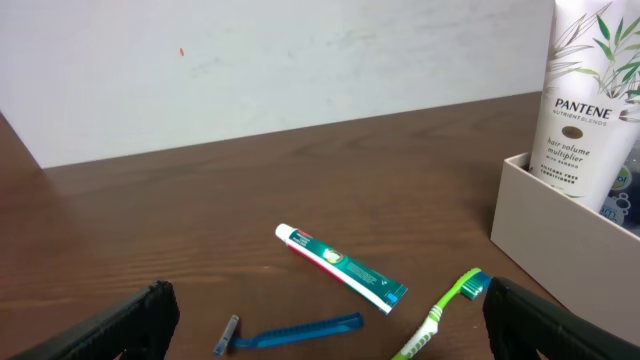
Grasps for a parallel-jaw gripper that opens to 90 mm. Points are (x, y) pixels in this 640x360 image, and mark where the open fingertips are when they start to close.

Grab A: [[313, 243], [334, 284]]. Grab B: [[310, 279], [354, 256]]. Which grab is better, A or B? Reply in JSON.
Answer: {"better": "B", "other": "too_narrow"}

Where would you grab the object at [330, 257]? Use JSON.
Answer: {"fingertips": [[303, 286], [356, 247]]}

